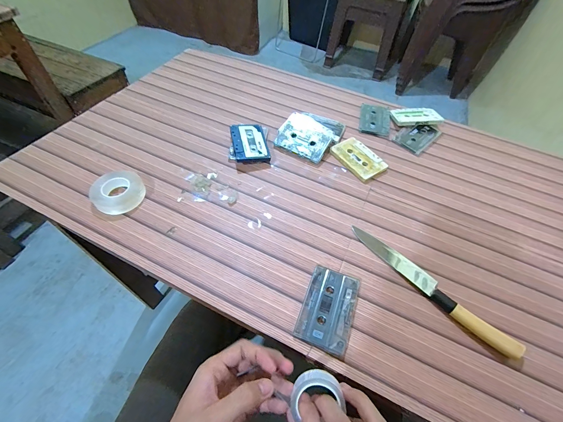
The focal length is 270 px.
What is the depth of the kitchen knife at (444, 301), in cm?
37.6
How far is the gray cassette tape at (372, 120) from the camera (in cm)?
59.7
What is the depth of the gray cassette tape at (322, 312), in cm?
35.1
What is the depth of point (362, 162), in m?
0.515
